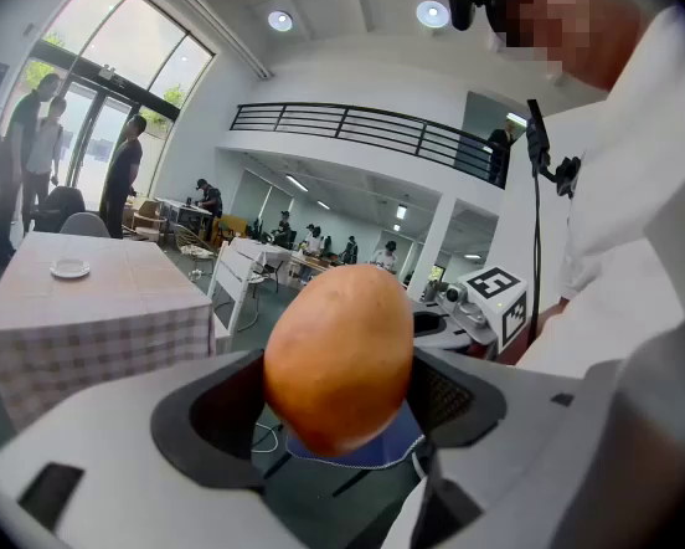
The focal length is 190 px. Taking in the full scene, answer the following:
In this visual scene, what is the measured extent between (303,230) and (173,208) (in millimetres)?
4078

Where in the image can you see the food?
(340, 358)

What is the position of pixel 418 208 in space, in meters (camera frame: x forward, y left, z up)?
(4.187, -1.856, 1.586)

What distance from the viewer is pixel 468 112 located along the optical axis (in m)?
2.56

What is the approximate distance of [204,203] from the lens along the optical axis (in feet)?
11.92

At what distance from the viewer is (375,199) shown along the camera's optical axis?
185.95 inches

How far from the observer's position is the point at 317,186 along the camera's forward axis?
526.7 cm

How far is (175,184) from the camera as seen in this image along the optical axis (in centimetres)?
317.5

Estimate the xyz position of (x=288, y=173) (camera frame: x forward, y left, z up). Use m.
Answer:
(4.775, 1.541, 2.876)

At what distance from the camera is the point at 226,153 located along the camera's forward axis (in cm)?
398.2

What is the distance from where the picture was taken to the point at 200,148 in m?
3.27

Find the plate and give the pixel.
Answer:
(71, 268)

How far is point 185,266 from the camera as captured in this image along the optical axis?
7.893ft

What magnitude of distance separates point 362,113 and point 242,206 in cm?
459.4

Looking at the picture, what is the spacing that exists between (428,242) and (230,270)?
277.7 centimetres

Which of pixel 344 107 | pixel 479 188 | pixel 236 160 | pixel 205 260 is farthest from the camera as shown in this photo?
pixel 236 160

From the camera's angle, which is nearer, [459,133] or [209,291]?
[209,291]

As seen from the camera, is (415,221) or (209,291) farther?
(415,221)

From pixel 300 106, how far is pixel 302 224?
12.040 ft
